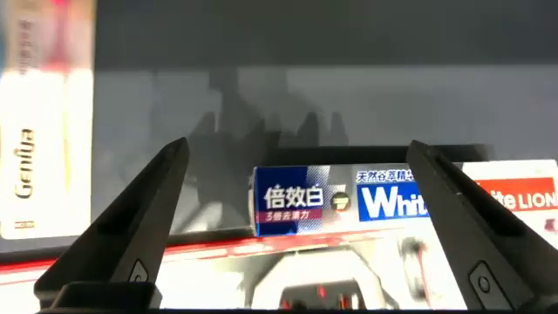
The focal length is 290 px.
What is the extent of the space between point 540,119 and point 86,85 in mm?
394

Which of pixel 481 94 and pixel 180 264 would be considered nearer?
pixel 180 264

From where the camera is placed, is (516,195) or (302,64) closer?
(516,195)

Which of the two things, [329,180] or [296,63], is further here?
[296,63]

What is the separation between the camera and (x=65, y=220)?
0.682 ft

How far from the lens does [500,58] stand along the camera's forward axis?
27.1cm

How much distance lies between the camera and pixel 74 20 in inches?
8.55

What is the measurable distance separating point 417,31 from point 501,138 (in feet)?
0.410

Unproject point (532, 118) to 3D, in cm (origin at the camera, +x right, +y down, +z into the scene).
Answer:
(23.2, -3.9, 26.3)

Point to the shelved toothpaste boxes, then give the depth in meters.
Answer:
(350, 201), 0.184 meters

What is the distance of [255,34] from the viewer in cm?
24.9

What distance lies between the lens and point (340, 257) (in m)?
0.239

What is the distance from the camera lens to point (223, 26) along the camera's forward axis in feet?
0.804

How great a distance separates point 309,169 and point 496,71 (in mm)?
223

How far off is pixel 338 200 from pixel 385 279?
0.366 ft

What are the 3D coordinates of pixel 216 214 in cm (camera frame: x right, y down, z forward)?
(-5.1, 4.3, 22.7)

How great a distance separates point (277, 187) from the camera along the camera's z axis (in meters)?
0.177

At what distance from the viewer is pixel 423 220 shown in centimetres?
19.0

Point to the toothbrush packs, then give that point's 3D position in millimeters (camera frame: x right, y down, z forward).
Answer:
(44,149), at (-176, -8, 208)
